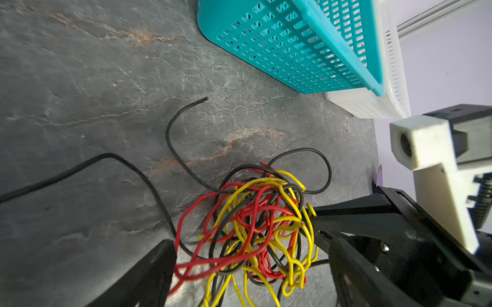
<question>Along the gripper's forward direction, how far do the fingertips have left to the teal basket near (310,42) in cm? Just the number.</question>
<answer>11.4</answer>
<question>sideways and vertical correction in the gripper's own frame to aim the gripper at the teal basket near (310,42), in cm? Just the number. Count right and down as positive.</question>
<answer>+5.6, -10.0</answer>
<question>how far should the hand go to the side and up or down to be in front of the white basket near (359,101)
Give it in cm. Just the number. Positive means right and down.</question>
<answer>+20.7, -2.1</answer>
